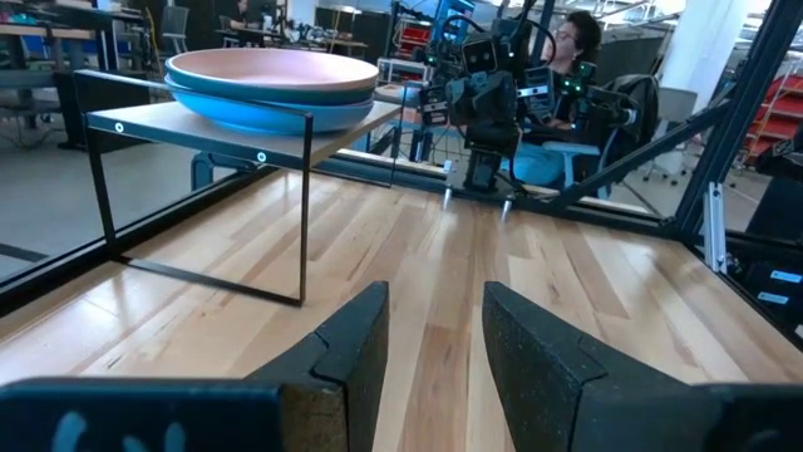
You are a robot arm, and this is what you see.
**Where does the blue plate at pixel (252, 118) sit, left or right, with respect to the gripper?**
left

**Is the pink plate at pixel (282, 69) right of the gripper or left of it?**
left

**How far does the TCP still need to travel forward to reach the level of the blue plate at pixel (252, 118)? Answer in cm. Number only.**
24.0

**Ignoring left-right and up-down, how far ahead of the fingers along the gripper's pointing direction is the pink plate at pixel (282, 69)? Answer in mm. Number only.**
396

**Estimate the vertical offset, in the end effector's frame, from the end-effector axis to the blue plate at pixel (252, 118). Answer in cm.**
up: 2.8

